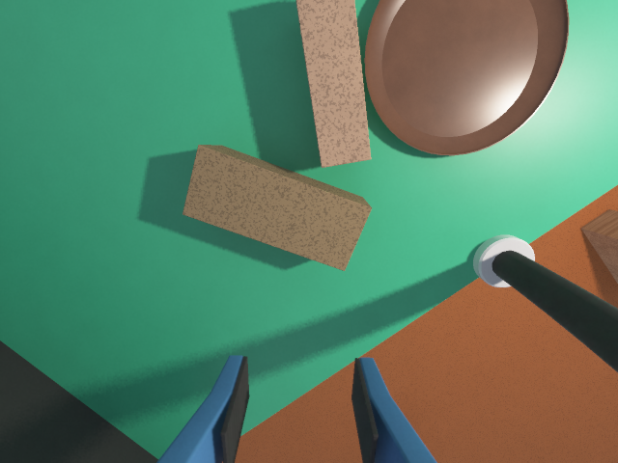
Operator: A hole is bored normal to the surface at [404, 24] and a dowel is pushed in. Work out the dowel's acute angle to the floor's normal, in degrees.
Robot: 0
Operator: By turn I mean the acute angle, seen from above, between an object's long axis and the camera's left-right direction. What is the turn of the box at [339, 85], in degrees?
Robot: 80
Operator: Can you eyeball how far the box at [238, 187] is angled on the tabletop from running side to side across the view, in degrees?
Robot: 20
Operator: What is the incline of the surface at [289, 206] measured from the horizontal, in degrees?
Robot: 0
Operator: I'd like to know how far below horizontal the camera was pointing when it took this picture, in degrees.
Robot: 73
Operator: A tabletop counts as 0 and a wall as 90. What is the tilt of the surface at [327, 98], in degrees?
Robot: 0
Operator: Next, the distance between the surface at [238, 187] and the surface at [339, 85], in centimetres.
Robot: 18
